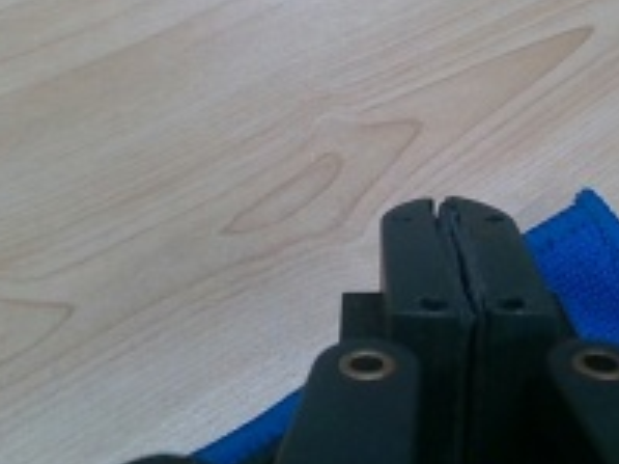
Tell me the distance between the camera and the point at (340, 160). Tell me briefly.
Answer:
About 17.7 centimetres.
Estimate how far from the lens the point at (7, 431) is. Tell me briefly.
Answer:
Roughly 14.2 centimetres from the viewpoint.
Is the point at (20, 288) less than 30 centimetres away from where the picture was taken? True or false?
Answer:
true
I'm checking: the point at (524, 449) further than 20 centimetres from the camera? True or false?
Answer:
false
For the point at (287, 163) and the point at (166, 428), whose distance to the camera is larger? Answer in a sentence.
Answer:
I'd go with the point at (287, 163).
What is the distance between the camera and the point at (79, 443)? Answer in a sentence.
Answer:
It's roughly 14.2 centimetres from the lens.
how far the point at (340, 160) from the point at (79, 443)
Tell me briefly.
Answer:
8.9 centimetres
